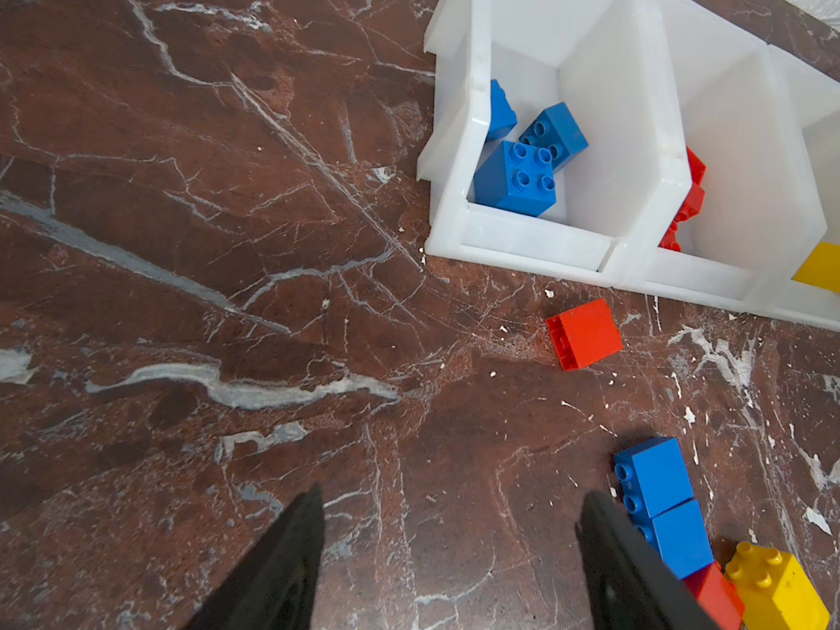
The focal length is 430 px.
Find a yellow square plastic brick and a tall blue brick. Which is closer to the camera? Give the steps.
Yellow square plastic brick: pixel (786, 617), depth ≈ 23.6 cm
Tall blue brick: pixel (553, 132), depth ≈ 27.1 cm
Compare the depths: 23.6 < 27.1
Closer: yellow square plastic brick
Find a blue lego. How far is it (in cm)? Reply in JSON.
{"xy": [514, 179], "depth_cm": 23.1}
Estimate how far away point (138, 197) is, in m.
0.196
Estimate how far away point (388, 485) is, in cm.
20.4
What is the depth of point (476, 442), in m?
0.227
